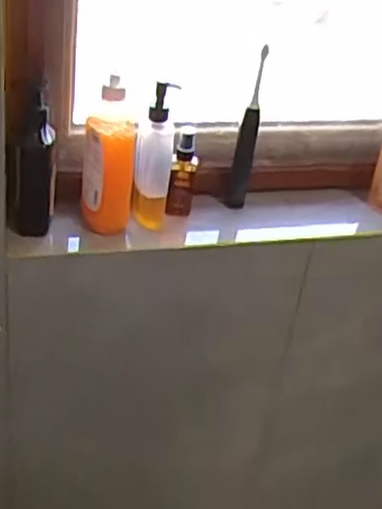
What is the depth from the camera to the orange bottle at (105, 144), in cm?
92.6
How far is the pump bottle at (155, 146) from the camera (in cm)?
95.4
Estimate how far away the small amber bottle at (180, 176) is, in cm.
99.0
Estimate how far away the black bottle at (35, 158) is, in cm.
89.4
